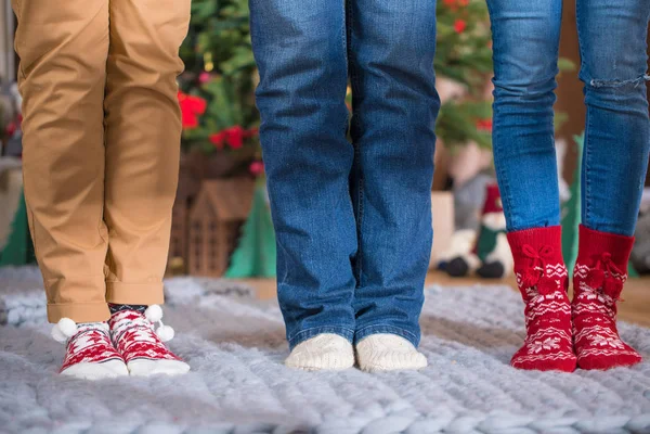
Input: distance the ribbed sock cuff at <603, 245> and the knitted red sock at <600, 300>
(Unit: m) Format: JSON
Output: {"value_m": 0.08}
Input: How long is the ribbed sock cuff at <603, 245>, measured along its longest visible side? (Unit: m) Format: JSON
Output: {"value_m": 0.08}
